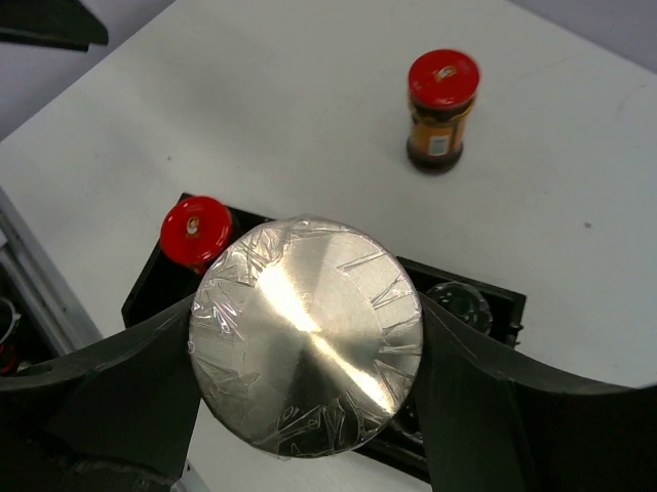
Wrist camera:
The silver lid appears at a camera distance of 11.2 centimetres.
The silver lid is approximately 6.6 centimetres in width.
